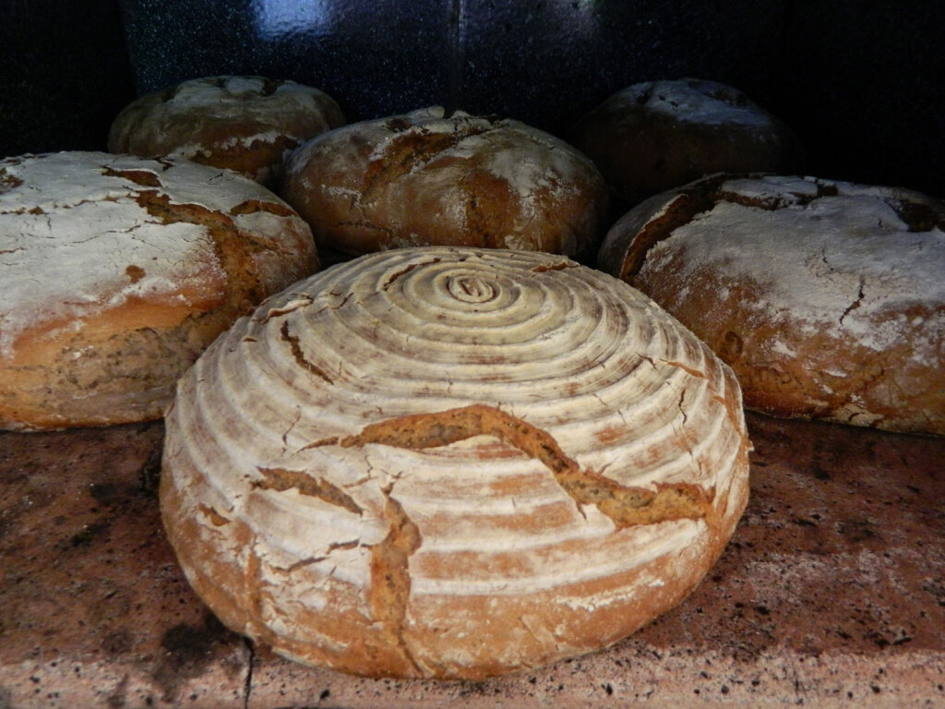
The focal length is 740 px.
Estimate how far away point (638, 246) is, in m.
0.498
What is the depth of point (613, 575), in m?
0.290
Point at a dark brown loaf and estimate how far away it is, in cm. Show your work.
Position in the image: (445, 187)
Endpoints: (286, 179), (604, 196)
Size in pixels = √((604 - 286)² + (196 - 179)²) = 318 px
Real size ≈ 24.2 cm
Depth = focal length · real size / size in pixels = 740 · 24.2 / 318 = 56.3 cm
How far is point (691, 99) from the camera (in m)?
0.689
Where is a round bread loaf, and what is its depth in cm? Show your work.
Position in the image: (454, 464)
Endpoints: (161, 487), (747, 440)
Size in pixels = √((747 - 161)² + (487 - 440)²) = 588 px
Real size ≈ 23.8 cm
Depth = focal length · real size / size in pixels = 740 · 23.8 / 588 = 30.0 cm
